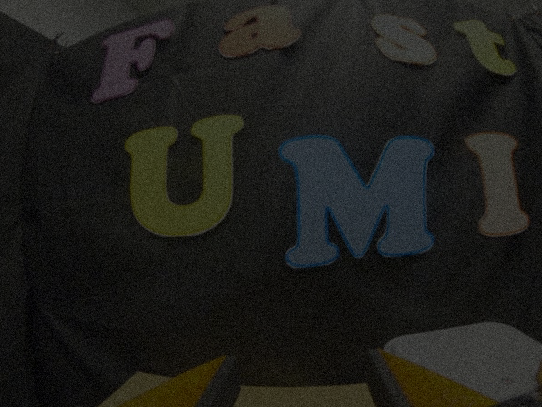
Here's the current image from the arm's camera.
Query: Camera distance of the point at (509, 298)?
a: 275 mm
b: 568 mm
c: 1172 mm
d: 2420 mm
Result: b
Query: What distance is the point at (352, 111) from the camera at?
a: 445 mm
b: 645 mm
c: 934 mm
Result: b
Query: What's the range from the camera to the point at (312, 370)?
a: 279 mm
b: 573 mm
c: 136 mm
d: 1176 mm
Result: b
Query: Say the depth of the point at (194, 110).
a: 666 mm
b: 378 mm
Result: a
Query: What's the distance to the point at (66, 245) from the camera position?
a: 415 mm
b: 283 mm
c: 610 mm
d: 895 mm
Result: c
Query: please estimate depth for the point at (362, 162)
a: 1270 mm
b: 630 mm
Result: b
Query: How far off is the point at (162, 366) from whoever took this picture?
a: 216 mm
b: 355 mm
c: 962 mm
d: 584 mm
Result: d
